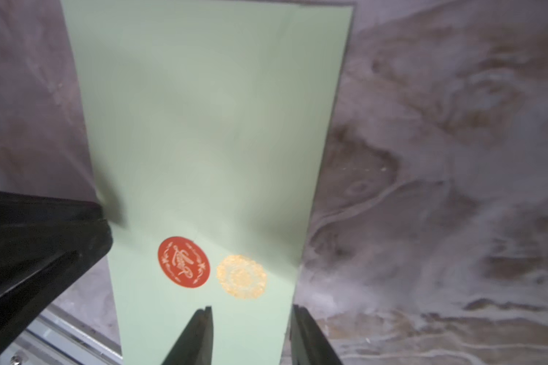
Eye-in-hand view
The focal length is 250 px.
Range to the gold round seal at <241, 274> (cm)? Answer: 12.4
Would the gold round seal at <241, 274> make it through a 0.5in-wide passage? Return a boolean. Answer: False
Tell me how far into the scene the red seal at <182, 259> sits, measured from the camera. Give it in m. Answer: 0.131
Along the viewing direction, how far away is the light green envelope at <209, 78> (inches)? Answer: 3.7
